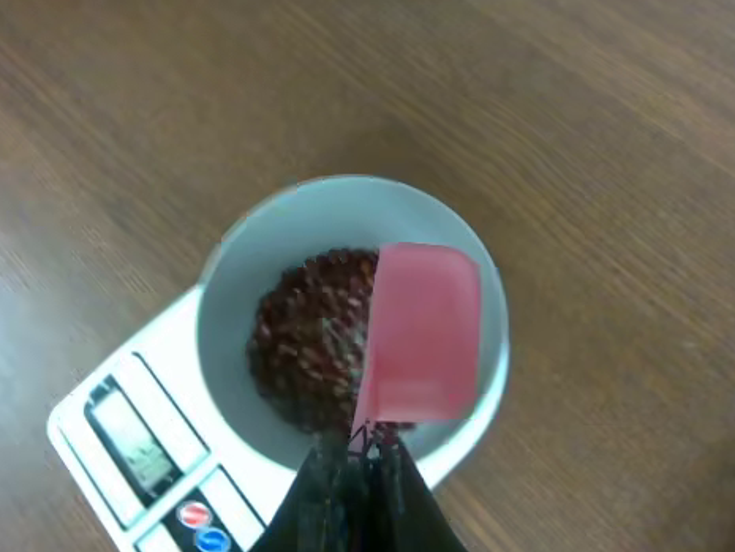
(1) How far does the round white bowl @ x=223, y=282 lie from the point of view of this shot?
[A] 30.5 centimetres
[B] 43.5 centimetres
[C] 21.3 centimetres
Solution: C
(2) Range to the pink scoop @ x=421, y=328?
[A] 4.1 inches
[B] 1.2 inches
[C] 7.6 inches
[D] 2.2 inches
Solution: A
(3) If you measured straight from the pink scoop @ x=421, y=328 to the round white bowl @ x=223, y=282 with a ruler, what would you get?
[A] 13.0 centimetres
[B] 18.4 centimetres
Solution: A
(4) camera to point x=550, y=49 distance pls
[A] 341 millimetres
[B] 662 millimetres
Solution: A
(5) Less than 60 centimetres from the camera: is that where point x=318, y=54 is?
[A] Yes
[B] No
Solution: A
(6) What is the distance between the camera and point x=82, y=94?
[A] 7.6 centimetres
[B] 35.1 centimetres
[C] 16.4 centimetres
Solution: B
